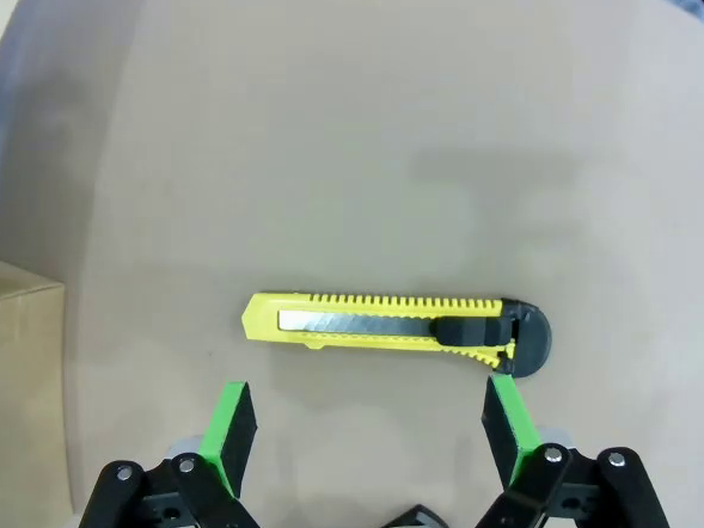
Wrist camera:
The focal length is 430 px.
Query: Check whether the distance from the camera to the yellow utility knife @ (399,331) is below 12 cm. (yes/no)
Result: No.
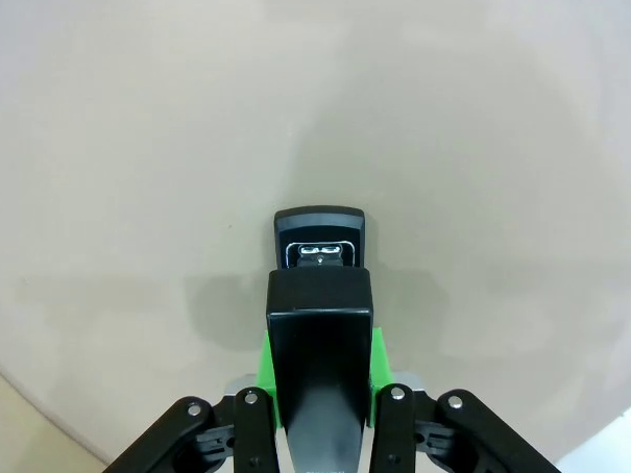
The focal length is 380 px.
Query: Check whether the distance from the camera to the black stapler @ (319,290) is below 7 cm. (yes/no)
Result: No.
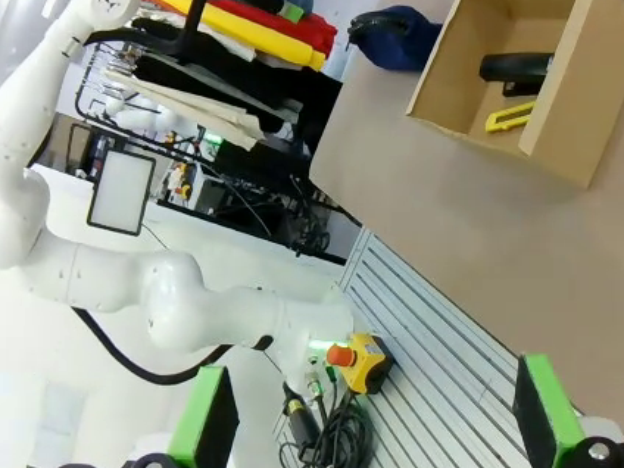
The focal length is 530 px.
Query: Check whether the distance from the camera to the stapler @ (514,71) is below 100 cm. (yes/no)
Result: Yes.
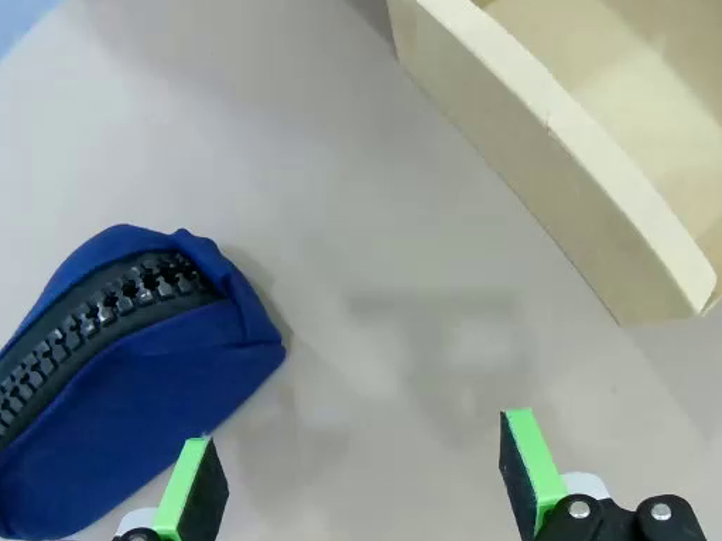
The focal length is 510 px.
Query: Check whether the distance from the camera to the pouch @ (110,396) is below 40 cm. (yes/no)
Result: Yes.
